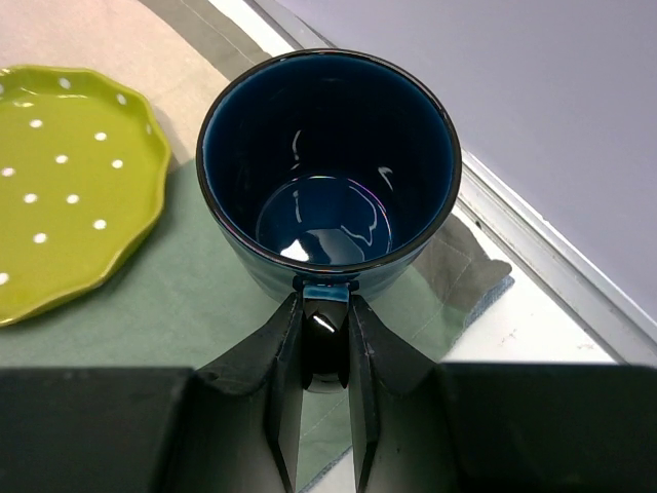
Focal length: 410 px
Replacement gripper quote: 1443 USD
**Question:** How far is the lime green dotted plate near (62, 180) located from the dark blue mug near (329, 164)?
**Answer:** ~192 millimetres

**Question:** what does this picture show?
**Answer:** A gripper's black fingers around the handle of a blue mug, with a green polka-dot plate next to it on a cloth.

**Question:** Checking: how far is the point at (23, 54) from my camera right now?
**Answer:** ~317 millimetres

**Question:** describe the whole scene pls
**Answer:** A black gripper is holding a dark blue mug by its handle over a cloth with green, beige and grey areas. A green plate with white dots is partly visible on the left. The cloth lies on a white surface, with a pale lavender-grey panel at the upper right.

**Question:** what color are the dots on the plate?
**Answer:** The dots are white.

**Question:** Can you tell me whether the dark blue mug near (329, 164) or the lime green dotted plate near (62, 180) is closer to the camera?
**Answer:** the dark blue mug

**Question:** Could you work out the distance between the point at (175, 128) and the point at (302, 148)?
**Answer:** ~160 millimetres

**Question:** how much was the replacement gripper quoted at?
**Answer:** 1443 USD

